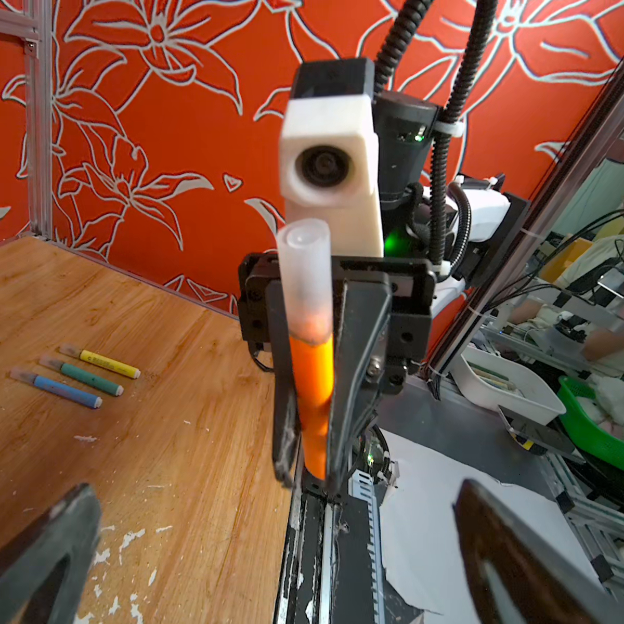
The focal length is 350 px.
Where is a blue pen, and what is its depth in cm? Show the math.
Location: (21, 373)
Endpoints: (11, 371), (100, 404)
Span in pixels = sqrt((100 - 11)^2 + (404 - 371)^2) = 95 px
Physical span ≈ 14.1 cm
Depth = focal length * physical span / span in pixels = 350 * 14.1 / 95 = 51.9 cm
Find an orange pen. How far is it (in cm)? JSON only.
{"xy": [305, 237], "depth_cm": 9.8}
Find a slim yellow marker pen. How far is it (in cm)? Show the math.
Location: (69, 349)
Endpoints: (60, 346), (140, 375)
Span in pixels = sqrt((140 - 60)^2 + (375 - 346)^2) = 85 px
Physical span ≈ 14.1 cm
Depth = focal length * physical span / span in pixels = 350 * 14.1 / 85 = 58.1 cm
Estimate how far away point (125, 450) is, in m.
0.479
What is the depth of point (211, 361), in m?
0.668
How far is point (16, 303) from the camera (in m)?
0.630
